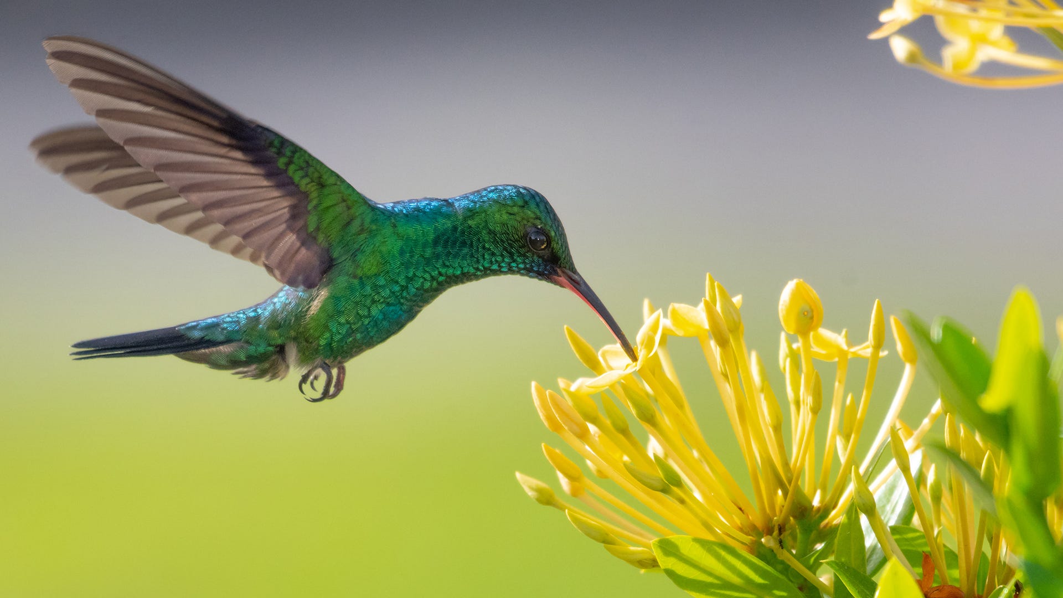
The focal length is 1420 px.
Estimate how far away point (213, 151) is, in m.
0.21
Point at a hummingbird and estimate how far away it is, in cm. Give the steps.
Location: (285, 223)
Edges: (39, 138), (634, 355)
Size in the image = √((634 − 39)² + (355 − 138)²) = 633 px
Physical size ≈ 9.8 cm
Distance from the camera = focal length × physical size ÷ size in the image = 1420 × 9.8 ÷ 633 = 22.0 cm
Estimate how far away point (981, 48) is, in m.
0.14
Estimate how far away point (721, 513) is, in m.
0.15
